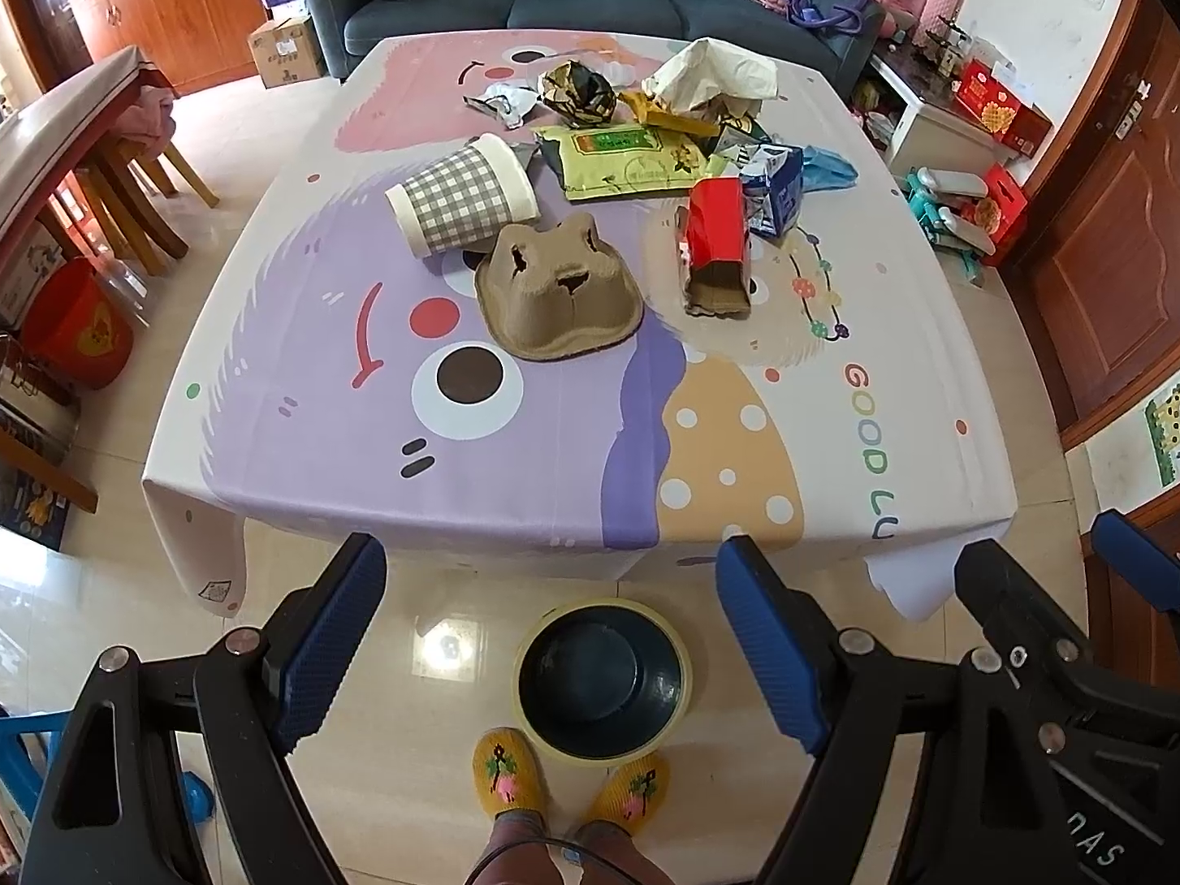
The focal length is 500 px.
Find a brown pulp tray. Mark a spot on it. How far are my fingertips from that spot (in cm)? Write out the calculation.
Where the fingertips would meet: at (553, 530), depth ≈ 13.1 cm
Brown pulp tray: at (559, 292), depth ≈ 29.6 cm
Ahead = object depth − fingertip depth = 29.6 − 13.1 = 16.5 cm
Right of the fingertips ≈ 0.3 cm
Down from the fingertips ≈ -9.9 cm
Total distance = √(ahead² + right² + down²) = √(16.5² + 0.3² + (-9.9)²) = 19.2 cm
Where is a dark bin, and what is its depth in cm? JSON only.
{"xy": [603, 690], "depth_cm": 74.0}
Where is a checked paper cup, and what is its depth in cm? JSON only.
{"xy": [461, 203], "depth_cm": 30.8}
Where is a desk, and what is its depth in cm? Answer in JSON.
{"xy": [932, 410], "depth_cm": 29.9}
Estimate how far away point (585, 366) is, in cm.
31.4
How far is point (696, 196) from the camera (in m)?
0.335
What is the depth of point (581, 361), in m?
0.316
